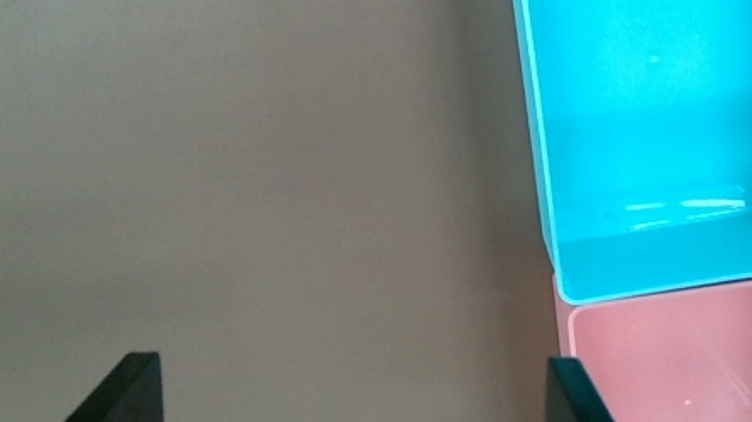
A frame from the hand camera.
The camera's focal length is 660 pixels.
required lateral move for the blue bin @ [705, 265] = right
remaining stroke from fingertips to the blue bin @ [705, 265] = 32.1 centimetres
